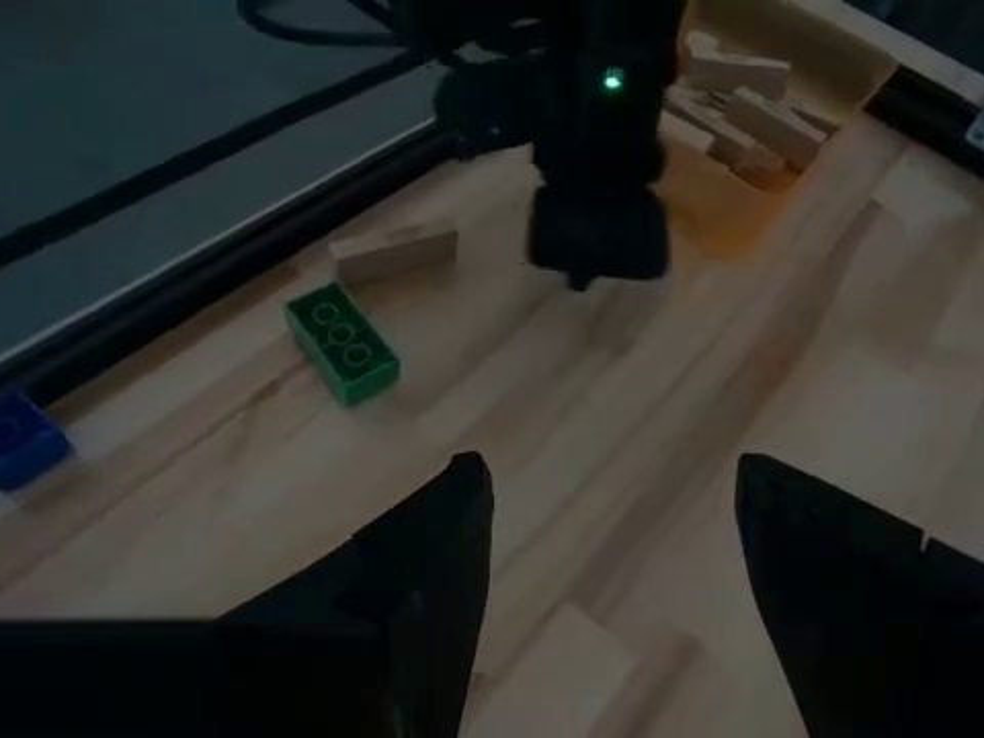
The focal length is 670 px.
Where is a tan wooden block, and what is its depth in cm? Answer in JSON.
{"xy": [724, 72], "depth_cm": 51.7}
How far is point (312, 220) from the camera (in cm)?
39.8
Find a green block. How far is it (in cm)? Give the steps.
Location: (355, 359)
Endpoints: (307, 294), (378, 393)
Span in pixels = √((378 − 307)² + (393 − 294)²) = 122 px
True span ≈ 6.8 cm
Distance = focal length × true span ÷ span in pixels = 670 × 6.8 ÷ 122 = 37.3 cm
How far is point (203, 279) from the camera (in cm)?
35.7
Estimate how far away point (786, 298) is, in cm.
45.4
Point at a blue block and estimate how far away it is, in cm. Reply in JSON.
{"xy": [9, 439], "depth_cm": 28.6}
